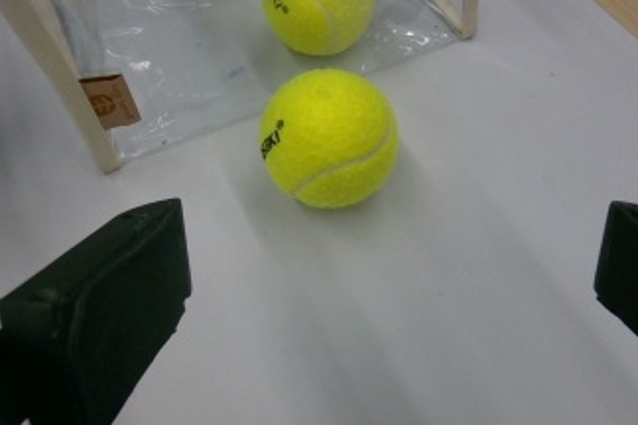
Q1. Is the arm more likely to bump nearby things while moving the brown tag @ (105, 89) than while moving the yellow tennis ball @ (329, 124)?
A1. No.

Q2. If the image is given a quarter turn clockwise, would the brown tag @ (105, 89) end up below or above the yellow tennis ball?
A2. Above.

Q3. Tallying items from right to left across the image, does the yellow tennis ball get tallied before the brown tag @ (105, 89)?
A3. Yes.

